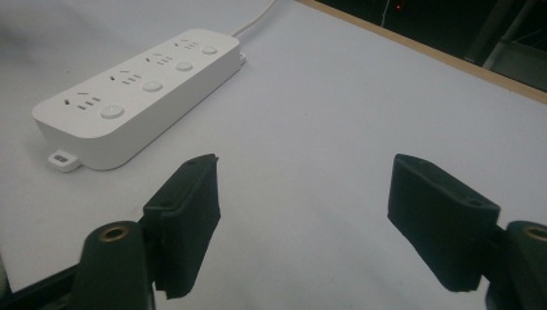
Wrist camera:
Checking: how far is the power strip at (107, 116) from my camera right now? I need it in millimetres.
About 199 millimetres
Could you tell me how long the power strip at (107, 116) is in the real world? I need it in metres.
About 0.206 metres
